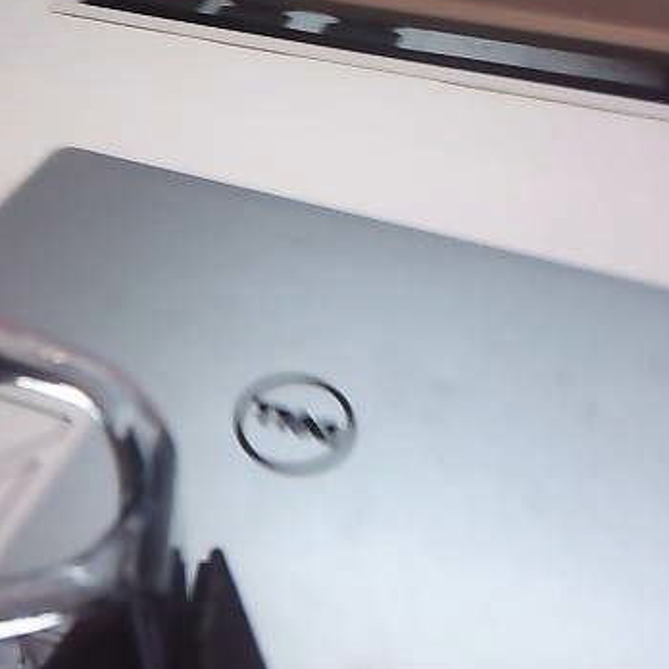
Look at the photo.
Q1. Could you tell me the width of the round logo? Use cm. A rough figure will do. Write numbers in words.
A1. four centimetres

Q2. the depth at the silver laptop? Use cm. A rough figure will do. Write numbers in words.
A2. twenty-eight centimetres

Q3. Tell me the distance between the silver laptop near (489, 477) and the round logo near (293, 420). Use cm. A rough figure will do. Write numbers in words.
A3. six centimetres

